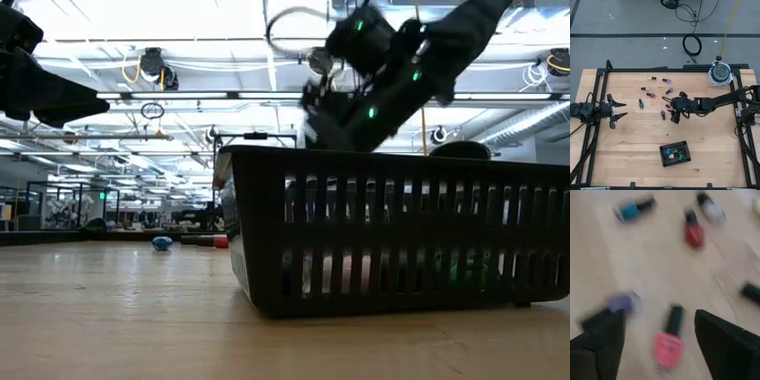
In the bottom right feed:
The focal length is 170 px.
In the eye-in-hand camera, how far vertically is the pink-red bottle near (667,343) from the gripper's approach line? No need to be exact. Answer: Estimate: 4cm down.
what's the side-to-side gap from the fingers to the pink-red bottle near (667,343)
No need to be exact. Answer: 1cm to the right.
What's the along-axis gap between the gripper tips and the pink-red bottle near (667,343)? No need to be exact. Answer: The pink-red bottle near (667,343): 3cm.
